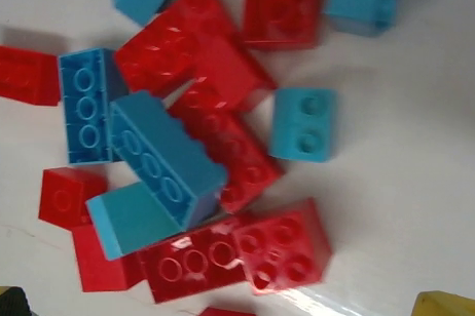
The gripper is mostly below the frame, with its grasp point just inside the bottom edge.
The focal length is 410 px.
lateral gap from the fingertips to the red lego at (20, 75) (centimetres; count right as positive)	-12.1
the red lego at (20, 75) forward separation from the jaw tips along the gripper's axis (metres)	0.174
